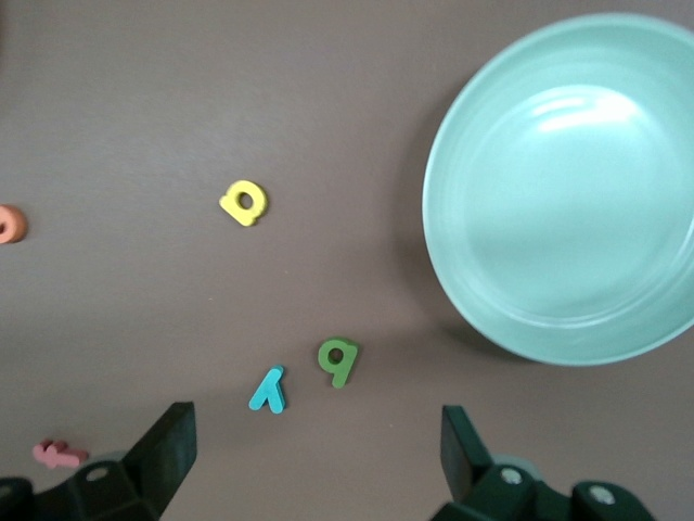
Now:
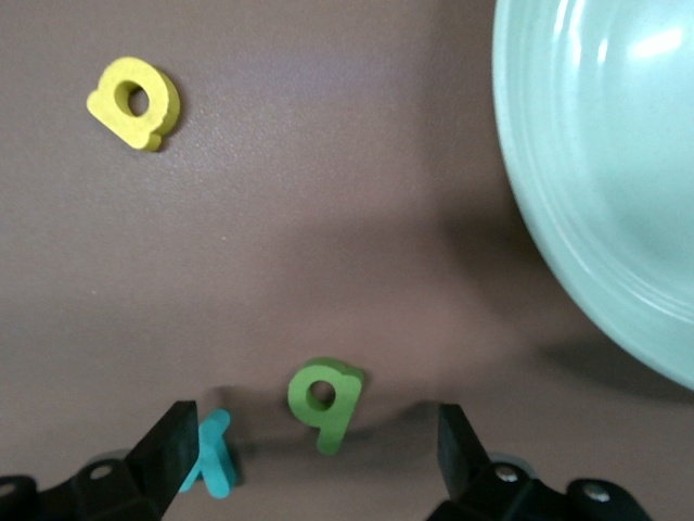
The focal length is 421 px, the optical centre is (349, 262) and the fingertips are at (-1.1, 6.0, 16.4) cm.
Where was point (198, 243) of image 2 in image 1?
[272, 274]
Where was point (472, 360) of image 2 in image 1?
[410, 335]
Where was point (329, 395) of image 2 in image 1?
[340, 356]
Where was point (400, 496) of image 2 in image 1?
[375, 411]
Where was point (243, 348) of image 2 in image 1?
[293, 330]
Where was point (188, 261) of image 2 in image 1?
[266, 283]
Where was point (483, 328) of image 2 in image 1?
[415, 317]
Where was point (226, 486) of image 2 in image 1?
[281, 407]
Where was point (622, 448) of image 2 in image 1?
[483, 385]
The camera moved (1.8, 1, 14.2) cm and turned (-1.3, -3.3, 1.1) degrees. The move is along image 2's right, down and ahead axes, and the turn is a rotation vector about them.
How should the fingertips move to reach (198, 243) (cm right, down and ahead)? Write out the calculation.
Same point in image 1: (272, 274)
Lens distortion: small
With the camera's turn undone = (272, 274) rotated by (1.3, 3.3, -1.1) degrees = (297, 266)
Shift in x = 297 - 198 = 99 px
Pixels from centre = 297 - 349 = -52 px
Depth = (focal length * move right - pixels from centre * move ahead) / shift = (421 * 1.8 - (-52) * 14.2) / 99 = (757.8 - (-738.4)) / 99 = 1496.2 / 99 = 15.1 cm
Right of the camera = (x - centre x) * depth / focal length = (198 - 349) * 15.1 / 421 = -5.4 cm
Down from the camera = (y - centre y) * depth / focal length = (243 - 262) * 15.1 / 421 = -0.7 cm
Offset = (right, down, depth) - fingertips = (-5.4, -0.7, 15.1) - (-1.1, 6.0, 16.4) = (-4.3, -6.7, -1.3) cm
If I closed now, would that point be between the fingertips? no
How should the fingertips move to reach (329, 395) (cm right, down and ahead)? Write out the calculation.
Same point in image 1: (340, 356)
Lens distortion: small
With the camera's turn undone = (340, 356) rotated by (1.3, 3.3, -1.1) degrees = (366, 346)
Shift in y = 346 - 395 = -49 px
Pixels from centre = 346 - 262 = 84 px
Depth = (focal length * move down - pixels from centre * move ahead) / shift = (421 * 1 - 84 * 14.2) / (-49) = (421 - 1192.8) / (-49) = -771.8 / (-49) = 15.8 cm
Right of the camera = (x - centre x) * depth / focal length = (329 - 349) * 15.8 / 421 = -0.8 cm
Down from the camera = (y - centre y) * depth / focal length = (395 - 262) * 15.8 / 421 = 5.0 cm
Offset = (right, down, depth) - fingertips = (-0.8, 5.0, 15.8) - (-1.1, 6.0, 16.4) = (0.3, -1.0, -0.6) cm
If I closed now, would that point be between the fingertips? maybe
